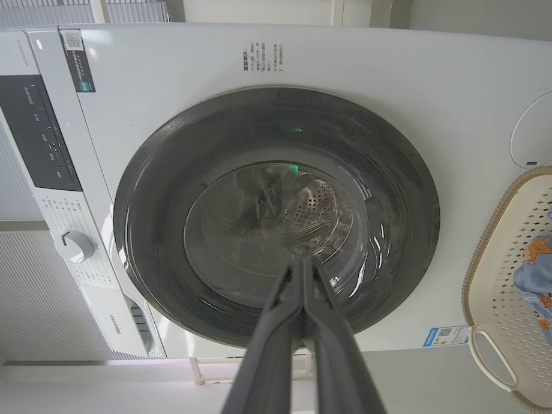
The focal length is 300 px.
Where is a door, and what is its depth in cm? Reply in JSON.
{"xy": [162, 179], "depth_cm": 38.5}
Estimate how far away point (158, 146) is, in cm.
34.9
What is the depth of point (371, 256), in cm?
49.6
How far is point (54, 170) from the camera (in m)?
0.398
